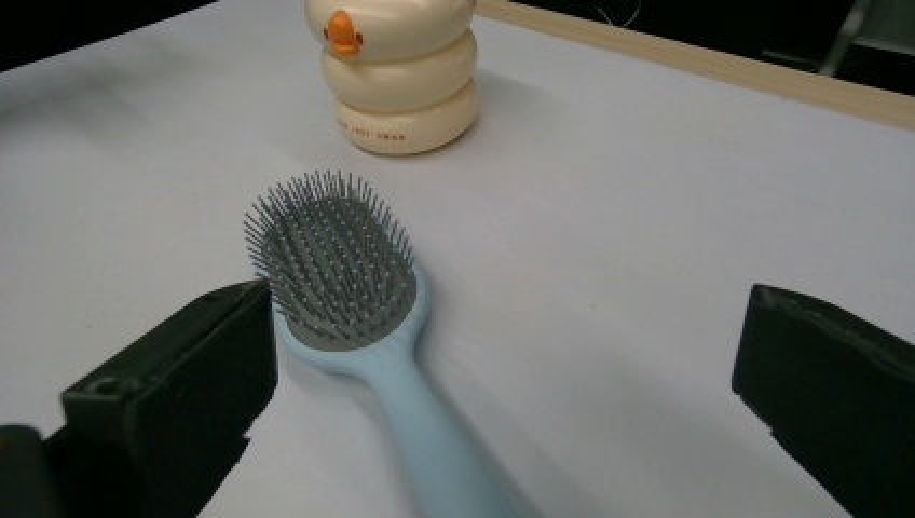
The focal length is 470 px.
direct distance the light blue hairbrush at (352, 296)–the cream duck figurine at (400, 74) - 142 millimetres.
